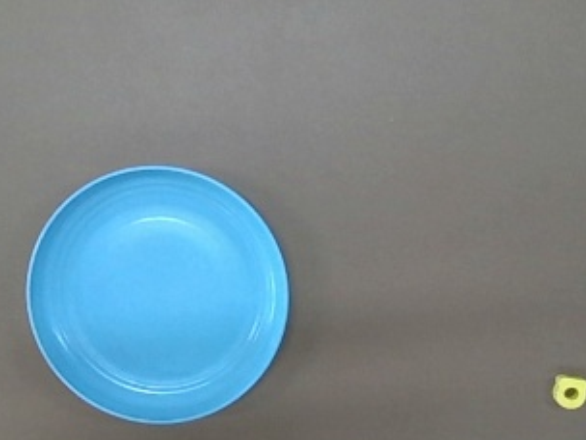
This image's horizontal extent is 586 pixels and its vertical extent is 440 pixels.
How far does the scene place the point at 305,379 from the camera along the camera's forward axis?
59.0 cm

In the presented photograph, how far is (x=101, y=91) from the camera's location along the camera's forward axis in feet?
1.843

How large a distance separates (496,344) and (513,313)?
2.8 centimetres

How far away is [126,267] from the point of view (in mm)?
569

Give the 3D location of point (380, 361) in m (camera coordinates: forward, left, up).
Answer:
(0.593, -0.069, -0.113)

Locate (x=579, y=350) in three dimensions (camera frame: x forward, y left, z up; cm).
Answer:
(60.2, -22.5, -10.4)

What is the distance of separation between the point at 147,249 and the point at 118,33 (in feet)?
0.533

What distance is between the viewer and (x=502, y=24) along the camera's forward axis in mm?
577

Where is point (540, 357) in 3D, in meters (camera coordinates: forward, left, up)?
(0.600, -0.195, -0.110)

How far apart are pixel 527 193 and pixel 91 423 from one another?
1.267 feet

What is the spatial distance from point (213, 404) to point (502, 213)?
266 mm

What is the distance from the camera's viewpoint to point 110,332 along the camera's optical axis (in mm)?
570

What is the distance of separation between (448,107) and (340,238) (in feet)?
0.414

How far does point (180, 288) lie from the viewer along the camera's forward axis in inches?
22.53

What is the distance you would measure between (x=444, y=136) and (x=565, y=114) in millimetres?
92

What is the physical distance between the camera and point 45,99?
56.0 cm

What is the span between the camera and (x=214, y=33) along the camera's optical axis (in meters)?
0.564

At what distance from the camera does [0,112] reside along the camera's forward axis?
558mm
